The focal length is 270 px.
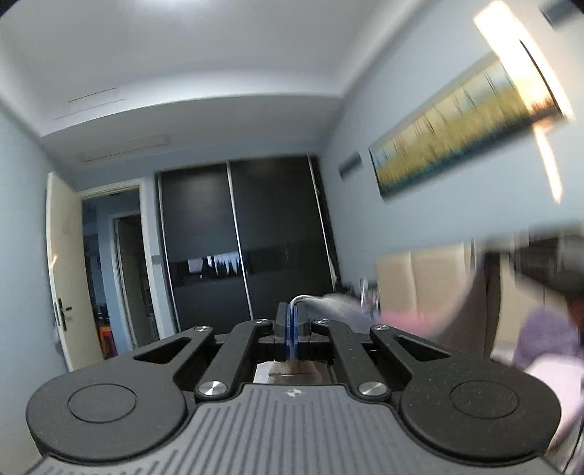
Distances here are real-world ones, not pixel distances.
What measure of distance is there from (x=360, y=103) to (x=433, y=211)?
1145 mm

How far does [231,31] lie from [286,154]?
1.599 meters

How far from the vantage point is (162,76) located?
1.671m

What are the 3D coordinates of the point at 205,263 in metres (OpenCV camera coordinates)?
(-0.877, 0.189, 2.607)

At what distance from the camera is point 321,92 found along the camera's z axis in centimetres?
207.5

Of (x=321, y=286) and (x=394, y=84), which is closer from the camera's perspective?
(x=394, y=84)

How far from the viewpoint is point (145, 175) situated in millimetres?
2455

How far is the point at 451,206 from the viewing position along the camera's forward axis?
1.344 metres

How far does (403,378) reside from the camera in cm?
6.7

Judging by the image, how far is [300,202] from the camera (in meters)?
2.956

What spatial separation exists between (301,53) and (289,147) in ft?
3.960

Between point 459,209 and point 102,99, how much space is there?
2650 mm

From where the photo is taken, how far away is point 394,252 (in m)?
1.982

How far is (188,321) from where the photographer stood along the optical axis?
8.168ft

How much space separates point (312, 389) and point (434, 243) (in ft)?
5.632

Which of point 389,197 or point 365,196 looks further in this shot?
point 365,196

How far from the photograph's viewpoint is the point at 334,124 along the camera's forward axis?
99.15 inches

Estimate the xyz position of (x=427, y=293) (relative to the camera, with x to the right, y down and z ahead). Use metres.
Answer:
(0.844, 0.311, 1.553)

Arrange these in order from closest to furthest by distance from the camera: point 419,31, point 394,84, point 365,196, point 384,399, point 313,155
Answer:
point 384,399 < point 419,31 < point 394,84 < point 365,196 < point 313,155

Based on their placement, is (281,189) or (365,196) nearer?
(365,196)

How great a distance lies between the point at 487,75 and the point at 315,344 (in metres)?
1.440

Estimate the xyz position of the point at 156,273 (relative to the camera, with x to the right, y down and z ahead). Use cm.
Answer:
(-133.4, 28.1, 240.4)

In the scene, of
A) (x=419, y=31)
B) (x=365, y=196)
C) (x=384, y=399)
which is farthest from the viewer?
(x=365, y=196)
